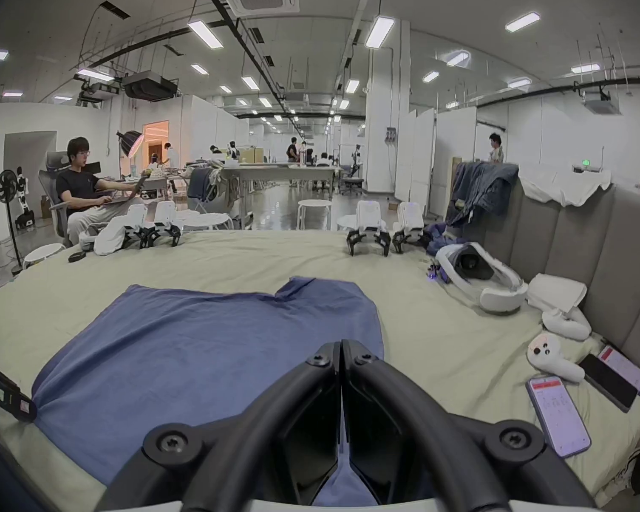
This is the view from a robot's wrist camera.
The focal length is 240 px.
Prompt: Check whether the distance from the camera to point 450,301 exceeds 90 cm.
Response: no

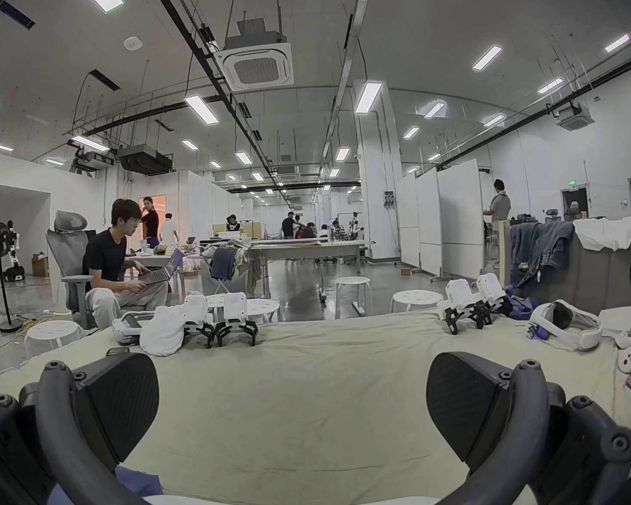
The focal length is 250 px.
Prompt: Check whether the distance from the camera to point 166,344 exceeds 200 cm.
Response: no

